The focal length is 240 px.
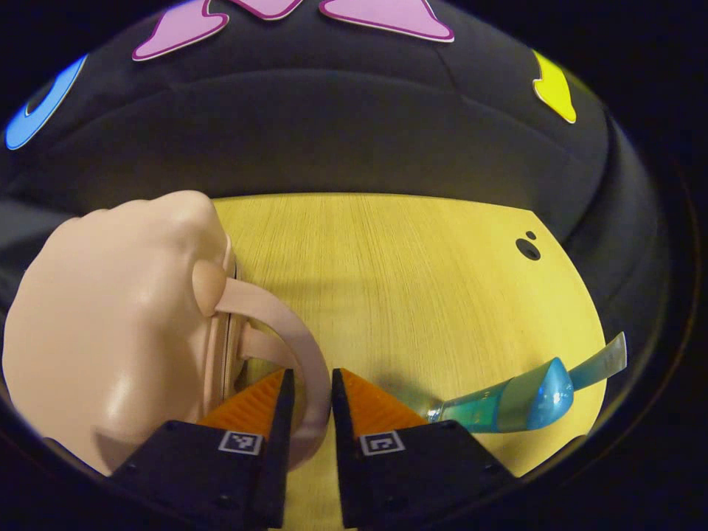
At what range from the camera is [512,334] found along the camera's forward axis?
0.25m

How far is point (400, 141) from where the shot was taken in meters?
0.30

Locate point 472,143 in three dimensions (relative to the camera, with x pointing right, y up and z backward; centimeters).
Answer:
(19.3, 21.3, -29.2)

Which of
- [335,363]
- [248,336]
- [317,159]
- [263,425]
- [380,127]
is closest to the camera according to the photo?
[263,425]

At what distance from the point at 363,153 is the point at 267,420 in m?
0.35

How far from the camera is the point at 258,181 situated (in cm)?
34.5

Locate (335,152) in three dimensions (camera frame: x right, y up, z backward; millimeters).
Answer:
(-21, 184, -308)

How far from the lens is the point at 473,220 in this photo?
0.40 meters

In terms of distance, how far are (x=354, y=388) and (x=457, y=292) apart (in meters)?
0.22

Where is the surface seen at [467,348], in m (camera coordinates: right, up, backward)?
(0.133, -0.105, -0.236)

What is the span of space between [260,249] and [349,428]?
291 mm

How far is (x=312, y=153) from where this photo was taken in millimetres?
306

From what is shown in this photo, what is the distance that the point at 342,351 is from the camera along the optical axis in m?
0.23

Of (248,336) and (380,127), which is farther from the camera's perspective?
(380,127)

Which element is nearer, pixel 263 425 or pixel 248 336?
pixel 263 425

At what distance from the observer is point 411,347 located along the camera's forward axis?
0.24 metres

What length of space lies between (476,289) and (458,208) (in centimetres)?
20.4

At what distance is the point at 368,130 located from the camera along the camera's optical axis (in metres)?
0.27

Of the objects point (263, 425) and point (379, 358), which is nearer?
point (263, 425)

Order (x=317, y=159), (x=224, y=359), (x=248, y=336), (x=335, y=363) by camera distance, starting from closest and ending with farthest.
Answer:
(x=224, y=359) → (x=248, y=336) → (x=335, y=363) → (x=317, y=159)

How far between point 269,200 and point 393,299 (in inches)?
11.45

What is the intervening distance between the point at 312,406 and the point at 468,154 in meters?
0.41

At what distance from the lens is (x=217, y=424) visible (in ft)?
0.21
